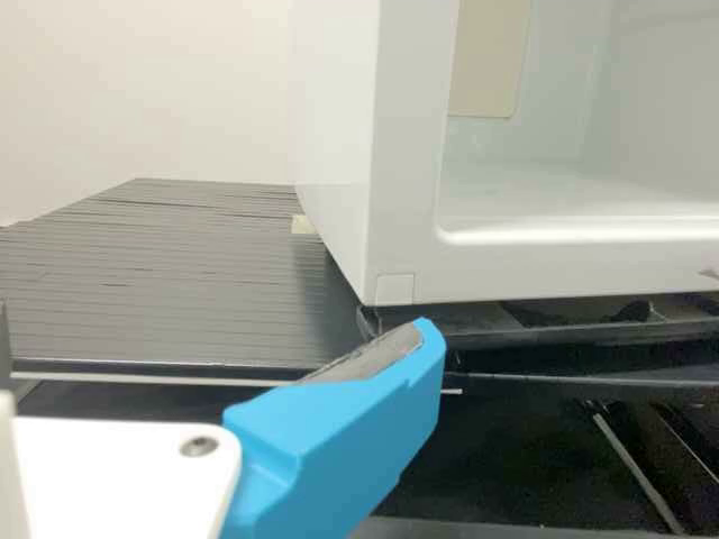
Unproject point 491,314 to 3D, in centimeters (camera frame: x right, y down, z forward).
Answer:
(7.9, 2.8, 30.1)

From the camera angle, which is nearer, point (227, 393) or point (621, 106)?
point (227, 393)

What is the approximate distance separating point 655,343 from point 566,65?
0.323 meters

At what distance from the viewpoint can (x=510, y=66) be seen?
1.612 ft

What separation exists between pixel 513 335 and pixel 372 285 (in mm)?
85

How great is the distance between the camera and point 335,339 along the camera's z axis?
13.40 inches

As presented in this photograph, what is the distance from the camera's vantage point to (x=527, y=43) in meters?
0.494

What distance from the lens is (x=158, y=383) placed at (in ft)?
1.023

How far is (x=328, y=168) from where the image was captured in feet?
1.120

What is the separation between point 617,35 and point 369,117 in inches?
14.87

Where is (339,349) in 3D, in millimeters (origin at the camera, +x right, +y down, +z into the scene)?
(-12, 52, 327)

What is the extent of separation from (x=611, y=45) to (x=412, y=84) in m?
0.370

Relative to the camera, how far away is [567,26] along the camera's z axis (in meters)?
0.494

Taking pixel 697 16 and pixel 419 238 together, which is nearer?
pixel 419 238

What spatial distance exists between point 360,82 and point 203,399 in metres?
0.210

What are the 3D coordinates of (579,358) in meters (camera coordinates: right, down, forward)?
(0.137, 0.056, 0.318)

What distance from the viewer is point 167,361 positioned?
310 mm

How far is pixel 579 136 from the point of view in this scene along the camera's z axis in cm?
54.3

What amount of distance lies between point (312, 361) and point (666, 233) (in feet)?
0.715

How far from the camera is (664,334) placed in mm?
302

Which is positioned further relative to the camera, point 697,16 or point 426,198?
point 697,16
